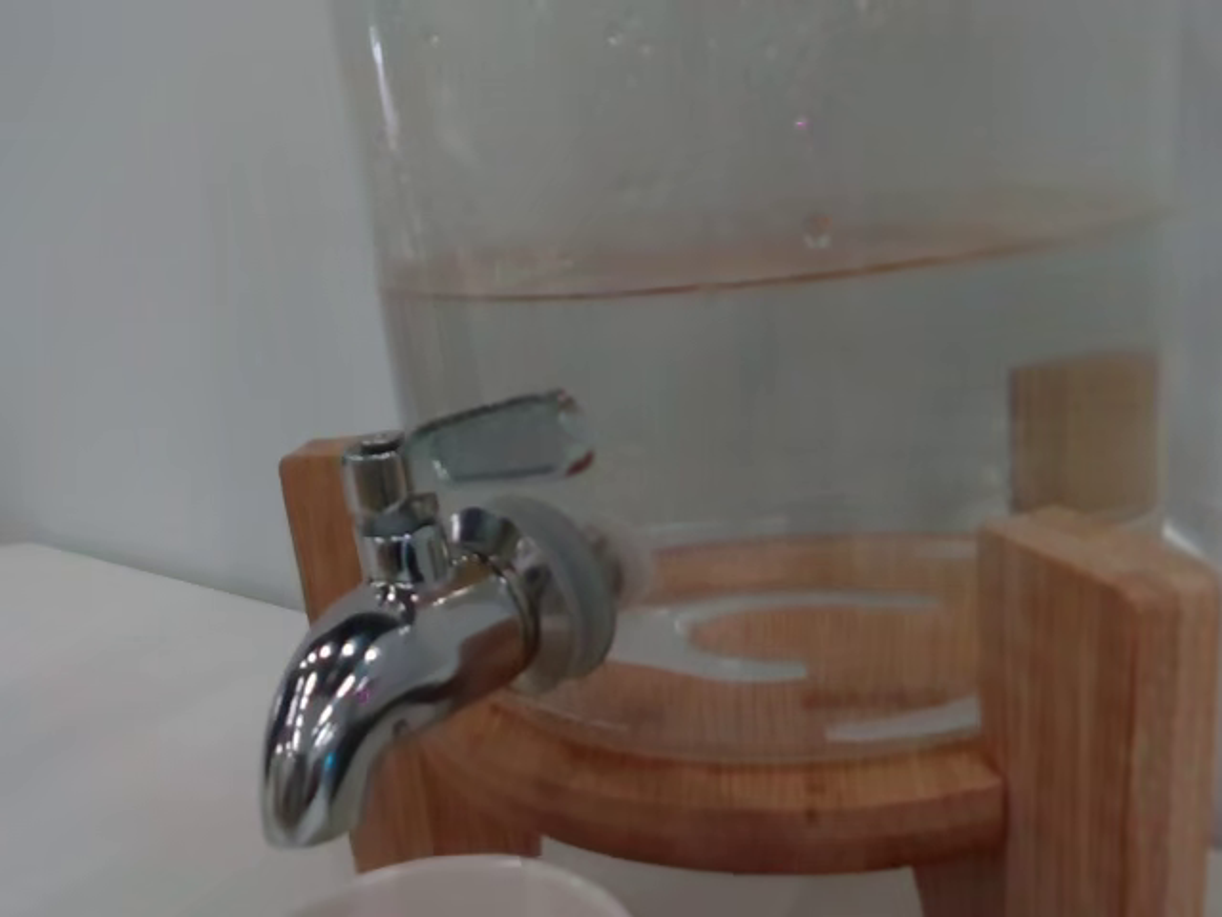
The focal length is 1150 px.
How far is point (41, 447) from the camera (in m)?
0.656
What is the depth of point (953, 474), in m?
0.189
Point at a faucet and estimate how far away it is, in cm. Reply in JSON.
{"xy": [482, 600], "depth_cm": 18.3}
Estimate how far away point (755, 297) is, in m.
0.177
